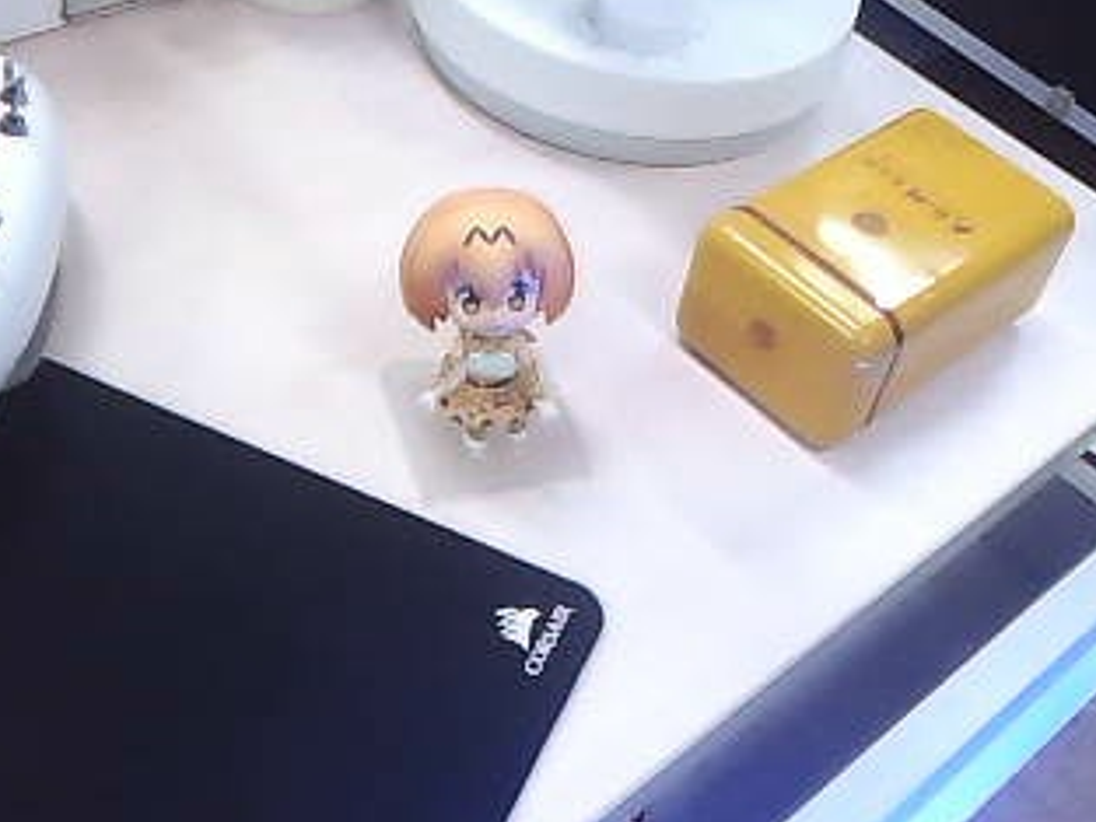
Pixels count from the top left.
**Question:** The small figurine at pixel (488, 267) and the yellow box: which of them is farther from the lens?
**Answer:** The yellow box

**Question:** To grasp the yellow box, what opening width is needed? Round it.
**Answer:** 9 cm

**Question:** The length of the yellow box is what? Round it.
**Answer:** 14 cm

